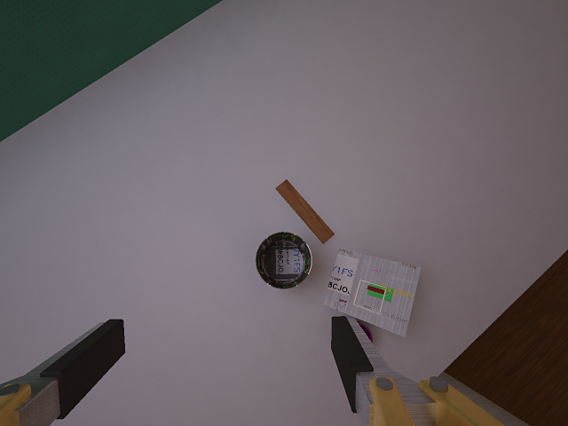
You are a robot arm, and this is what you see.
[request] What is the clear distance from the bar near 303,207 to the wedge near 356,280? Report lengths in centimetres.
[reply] 2.5
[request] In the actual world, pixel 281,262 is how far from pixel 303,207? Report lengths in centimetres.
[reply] 10.8
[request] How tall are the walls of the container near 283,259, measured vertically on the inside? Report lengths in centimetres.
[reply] 9.7
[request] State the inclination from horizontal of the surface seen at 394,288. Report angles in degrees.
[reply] 39
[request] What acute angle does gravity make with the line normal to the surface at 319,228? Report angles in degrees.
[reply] 0
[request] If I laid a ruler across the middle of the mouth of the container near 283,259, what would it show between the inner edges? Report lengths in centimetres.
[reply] 8.0
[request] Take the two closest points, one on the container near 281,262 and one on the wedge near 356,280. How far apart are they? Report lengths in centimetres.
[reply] 5.2
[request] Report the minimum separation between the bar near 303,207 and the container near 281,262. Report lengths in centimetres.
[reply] 3.9
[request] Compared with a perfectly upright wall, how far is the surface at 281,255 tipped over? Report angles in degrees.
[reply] 90
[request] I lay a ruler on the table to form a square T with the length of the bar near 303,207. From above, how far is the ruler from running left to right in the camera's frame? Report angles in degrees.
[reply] 41
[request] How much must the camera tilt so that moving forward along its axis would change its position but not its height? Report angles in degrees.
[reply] 78
